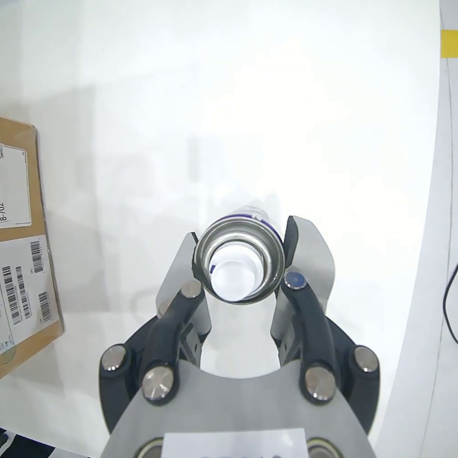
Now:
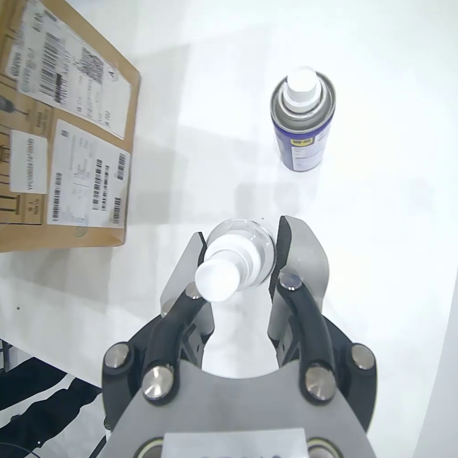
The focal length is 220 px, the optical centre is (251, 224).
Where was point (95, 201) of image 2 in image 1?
[15, 314]
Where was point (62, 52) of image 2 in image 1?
out of view
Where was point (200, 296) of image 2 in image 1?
on the gripper
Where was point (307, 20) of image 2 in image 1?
[248, 60]
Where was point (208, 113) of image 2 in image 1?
[134, 186]
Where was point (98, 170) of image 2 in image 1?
[7, 279]
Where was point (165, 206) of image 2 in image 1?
[101, 295]
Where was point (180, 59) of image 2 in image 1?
[84, 109]
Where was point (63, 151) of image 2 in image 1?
out of view
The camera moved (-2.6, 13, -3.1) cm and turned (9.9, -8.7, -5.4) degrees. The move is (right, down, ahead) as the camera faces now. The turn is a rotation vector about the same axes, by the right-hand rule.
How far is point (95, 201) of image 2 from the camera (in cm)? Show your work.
In image 1: (15, 314)
Lens distortion: too large to triangulate
Depth ≈ 25.1 cm
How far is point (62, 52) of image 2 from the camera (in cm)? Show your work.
In image 1: out of view, so can't triangulate
Depth ≈ 19.5 cm
